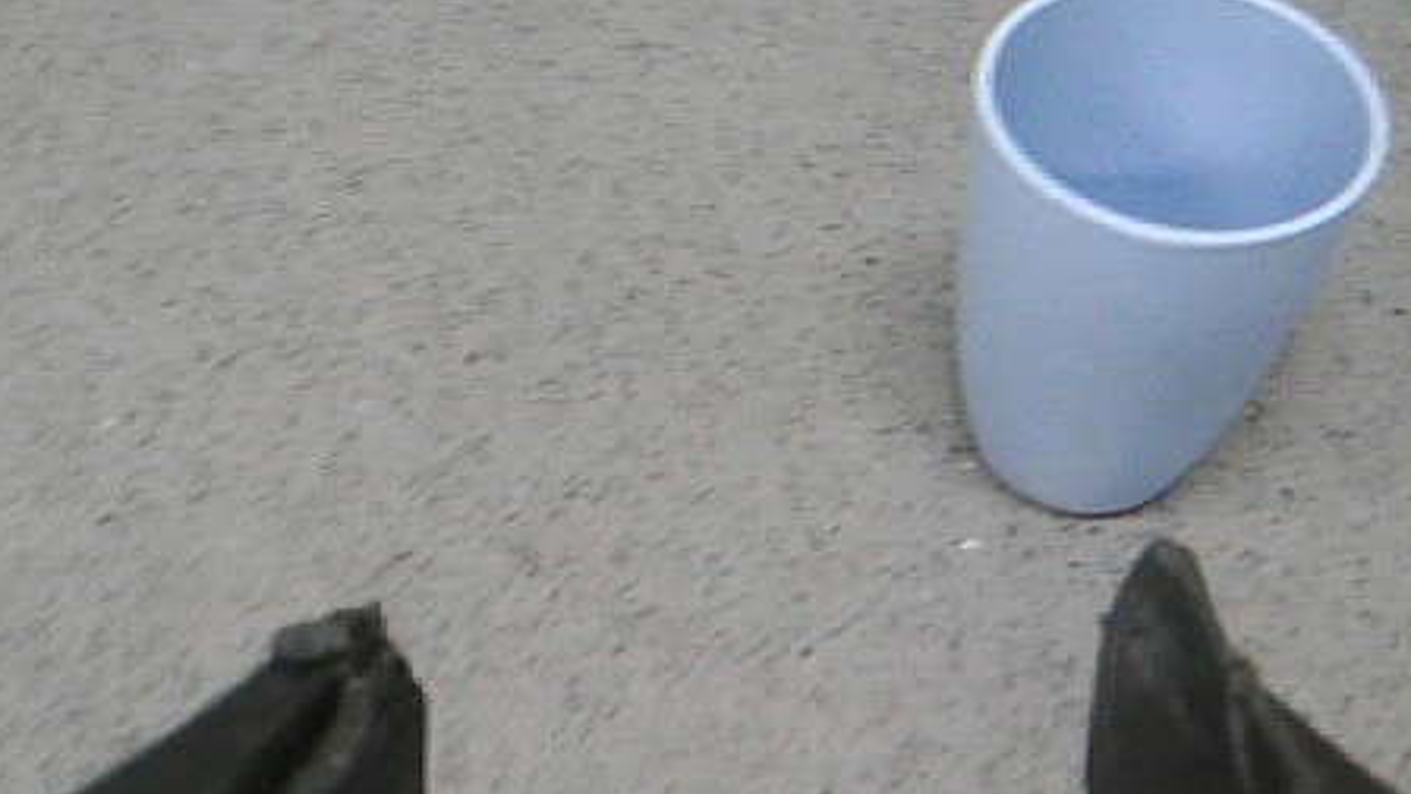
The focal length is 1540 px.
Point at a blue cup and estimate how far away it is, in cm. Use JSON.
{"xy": [1179, 137], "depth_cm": 34.7}
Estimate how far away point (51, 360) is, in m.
0.384
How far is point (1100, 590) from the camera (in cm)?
35.2
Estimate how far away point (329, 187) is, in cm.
42.7
